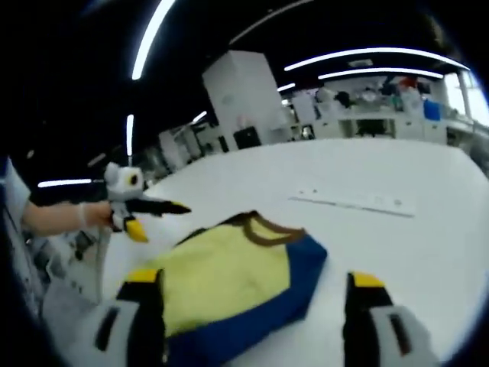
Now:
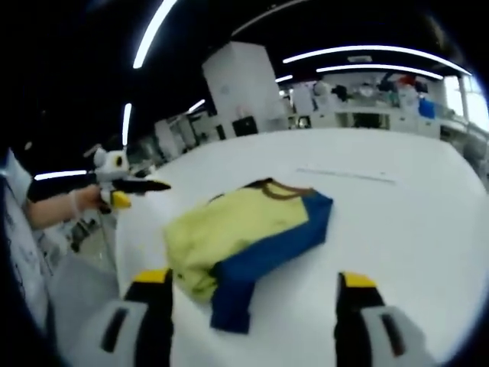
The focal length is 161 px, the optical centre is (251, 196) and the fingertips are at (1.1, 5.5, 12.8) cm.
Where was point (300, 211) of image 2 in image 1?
[284, 267]
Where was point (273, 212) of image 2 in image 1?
[254, 265]
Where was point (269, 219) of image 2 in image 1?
[249, 276]
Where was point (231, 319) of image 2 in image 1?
out of view
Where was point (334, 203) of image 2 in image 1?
[329, 254]
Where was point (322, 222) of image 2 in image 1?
[309, 287]
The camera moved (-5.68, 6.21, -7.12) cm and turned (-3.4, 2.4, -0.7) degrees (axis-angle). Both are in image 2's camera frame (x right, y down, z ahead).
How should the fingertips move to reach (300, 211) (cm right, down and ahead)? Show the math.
Match in image 1: (284, 267)
Lens distortion: too large to triangulate
Depth by eye ~ 29.3 cm
Right of the camera ~ 9.3 cm
Down from the camera ~ 2.8 cm
Offset = (right, down, depth) - fingertips = (9.3, 2.8, 29.3) - (1.1, 5.5, 12.8) = (8.2, -2.7, 16.5) cm
Between the fingers? no
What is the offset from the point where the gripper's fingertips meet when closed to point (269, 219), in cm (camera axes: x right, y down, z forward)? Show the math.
Match in image 1: (249, 276)
Lens distortion: too large to triangulate
Depth by eye ~ 30.0 cm
Right of the camera = (x - centre x) * depth / focal length = (269 - 251) * 30.0 / 161 = 3.4 cm
Down from the camera = (y - centre y) * depth / focal length = (219 - 196) * 30.0 / 161 = 4.3 cm
Offset = (right, down, depth) - fingertips = (3.4, 4.3, 30.0) - (1.1, 5.5, 12.8) = (2.3, -1.2, 17.2) cm
Between the fingers? no
